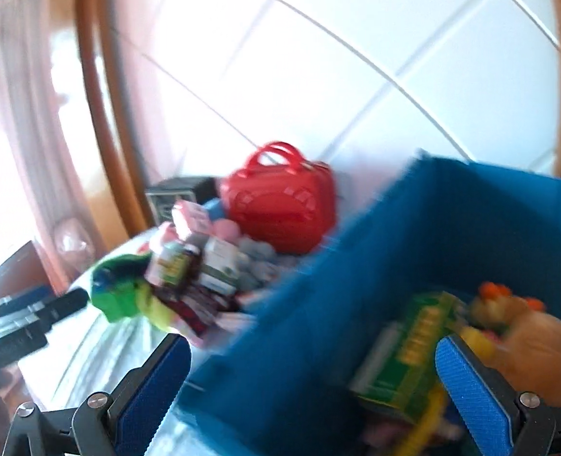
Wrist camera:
The brown teddy bear @ (x=542, y=354) sits 18.4cm from the camera.
The blue fabric bin @ (x=305, y=335) is at a depth of 25.8cm.
Seen from the camera, the red toy case @ (x=282, y=203) lies at a depth of 75.2cm.
